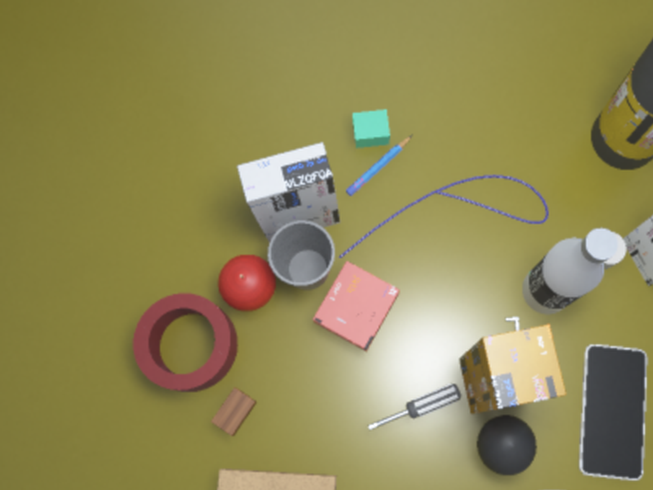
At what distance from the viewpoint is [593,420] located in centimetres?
85.7

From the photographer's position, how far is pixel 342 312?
0.887 m

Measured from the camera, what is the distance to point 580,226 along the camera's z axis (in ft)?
3.027

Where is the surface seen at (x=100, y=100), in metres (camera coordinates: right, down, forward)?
(-0.291, -0.186, 1.003)

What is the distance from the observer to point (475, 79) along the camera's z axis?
3.213 feet

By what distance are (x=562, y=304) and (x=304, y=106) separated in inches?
16.22

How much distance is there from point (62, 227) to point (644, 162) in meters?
0.728

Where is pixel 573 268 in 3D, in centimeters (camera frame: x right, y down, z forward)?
(24.6, 2.3, 73.5)

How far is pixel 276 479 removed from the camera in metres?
0.848

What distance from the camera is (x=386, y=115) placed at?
943 millimetres

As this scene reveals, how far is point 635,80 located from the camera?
78.5 centimetres

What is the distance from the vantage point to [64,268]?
0.951 metres
